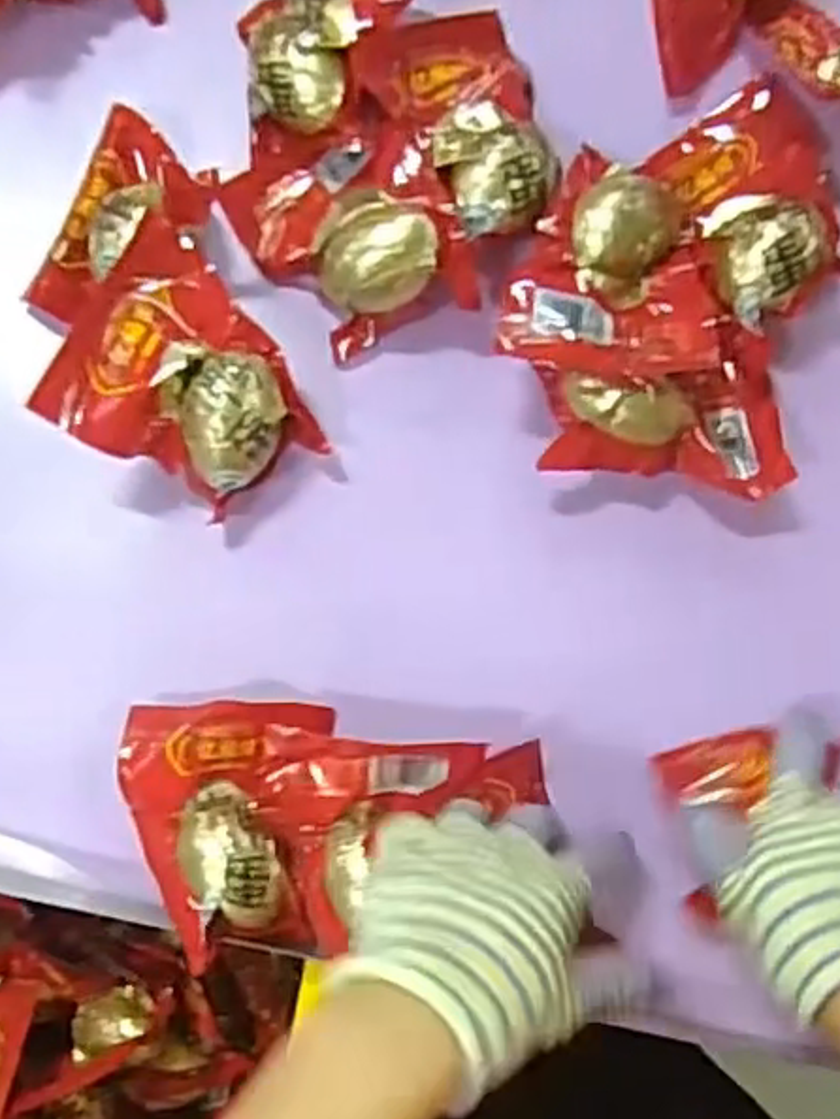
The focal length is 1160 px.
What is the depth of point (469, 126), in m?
0.503
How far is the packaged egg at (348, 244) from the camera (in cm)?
52.9
